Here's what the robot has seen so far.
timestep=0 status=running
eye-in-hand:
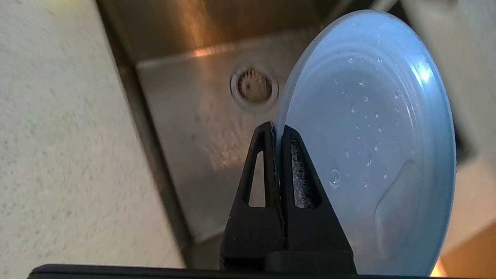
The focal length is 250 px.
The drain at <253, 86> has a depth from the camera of 61.7 cm.
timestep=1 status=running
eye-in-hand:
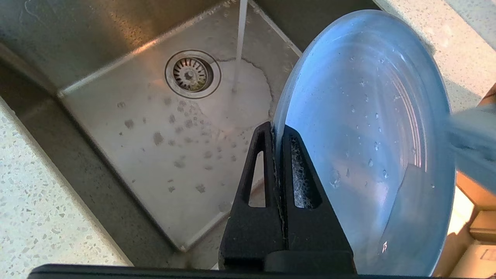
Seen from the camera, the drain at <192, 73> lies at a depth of 58.1 cm.
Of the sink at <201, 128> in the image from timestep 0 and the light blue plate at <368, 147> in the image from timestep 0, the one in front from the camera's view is the light blue plate.
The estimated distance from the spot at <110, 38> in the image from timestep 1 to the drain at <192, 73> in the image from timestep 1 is 17.4 cm.
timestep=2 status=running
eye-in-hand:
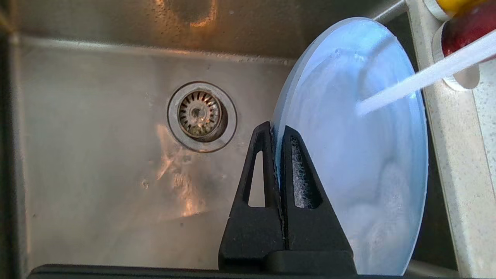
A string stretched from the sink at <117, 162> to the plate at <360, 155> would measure 32.9 cm.
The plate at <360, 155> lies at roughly 20.0 cm from the camera.
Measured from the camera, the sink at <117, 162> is 36.8 cm away.
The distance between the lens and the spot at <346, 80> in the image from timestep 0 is 18.0 cm.
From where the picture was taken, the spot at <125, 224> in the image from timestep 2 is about 35.9 cm away.
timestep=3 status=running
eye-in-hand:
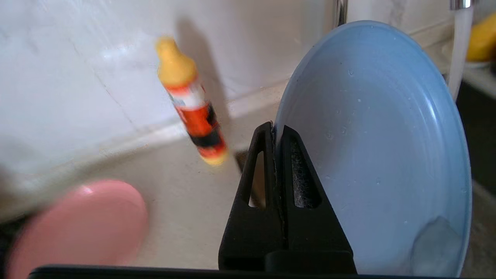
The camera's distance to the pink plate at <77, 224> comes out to 44.6 cm.
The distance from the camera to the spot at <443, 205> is 20.8 cm.
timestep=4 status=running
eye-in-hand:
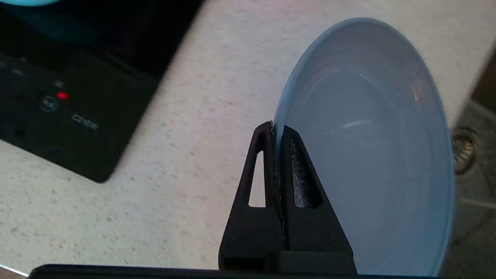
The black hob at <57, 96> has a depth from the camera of 20.1 cm.
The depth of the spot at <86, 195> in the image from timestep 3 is 48.7 cm.
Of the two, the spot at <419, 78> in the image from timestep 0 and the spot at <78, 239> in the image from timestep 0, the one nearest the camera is the spot at <419, 78> in the image from timestep 0.
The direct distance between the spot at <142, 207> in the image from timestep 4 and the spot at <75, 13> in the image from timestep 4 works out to 16.9 cm.
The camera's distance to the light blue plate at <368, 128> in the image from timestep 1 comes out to 19.9 cm.
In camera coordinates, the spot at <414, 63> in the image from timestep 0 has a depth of 19.7 cm.
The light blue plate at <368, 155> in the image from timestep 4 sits 19.9 cm from the camera.
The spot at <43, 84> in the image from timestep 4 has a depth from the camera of 19.8 cm.
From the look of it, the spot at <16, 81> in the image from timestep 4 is 19.5 cm from the camera.
